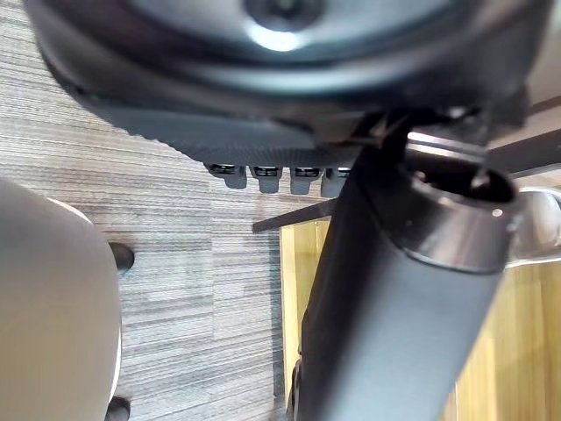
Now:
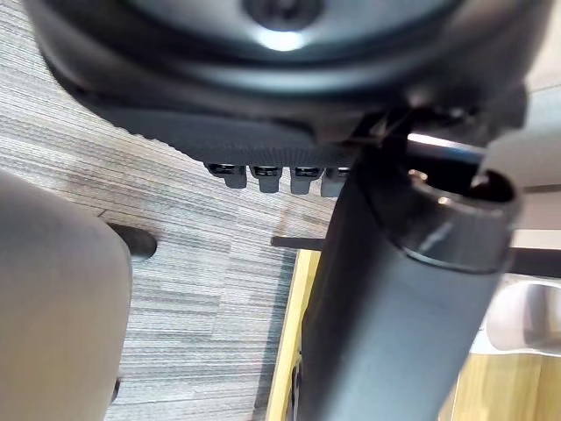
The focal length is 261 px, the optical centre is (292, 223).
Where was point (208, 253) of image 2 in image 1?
[189, 254]
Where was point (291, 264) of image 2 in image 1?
[277, 247]
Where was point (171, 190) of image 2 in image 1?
[135, 198]
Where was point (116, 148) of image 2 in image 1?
[66, 166]
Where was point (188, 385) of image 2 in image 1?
[202, 389]
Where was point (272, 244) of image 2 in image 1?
[253, 231]
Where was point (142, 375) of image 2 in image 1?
[151, 390]
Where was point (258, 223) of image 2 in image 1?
[234, 213]
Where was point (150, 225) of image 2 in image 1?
[121, 238]
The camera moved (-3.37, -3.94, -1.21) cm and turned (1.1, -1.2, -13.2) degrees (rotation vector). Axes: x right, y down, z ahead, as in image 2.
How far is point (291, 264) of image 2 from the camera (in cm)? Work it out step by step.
In image 1: (277, 247)
Lens distortion: small
With the camera's turn undone = (277, 247) rotated by (-1.1, 1.2, 13.2) degrees = (277, 249)
Disparity in y = 249 − 264 = -15 px
Pixels from centre = 249 − 223 = 26 px
Depth = (focal length × move down − pixels from centre × move ahead) ÷ disparity = (261 × (-3.94) − 26 × (-1.21)) ÷ (-15) = (-1028.34 − (-31.46)) ÷ (-15) = -996.88 ÷ (-15) = 66.5 cm
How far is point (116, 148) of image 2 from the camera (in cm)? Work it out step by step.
In image 1: (66, 166)
Lens distortion: small
With the camera's turn undone = (66, 166) rotated by (-1.1, 1.2, 13.2) degrees = (94, 124)
Disparity in y = 124 − 148 = -24 px
Pixels from centre = 124 − 223 = -99 px
Depth = (focal length × move down − pixels from centre × move ahead) ÷ disparity = (261 × (-3.94) − (-99) × (-1.21)) ÷ (-24) = (-1028.34 − 119.79) ÷ (-24) = -1148.13 ÷ (-24) = 47.8 cm
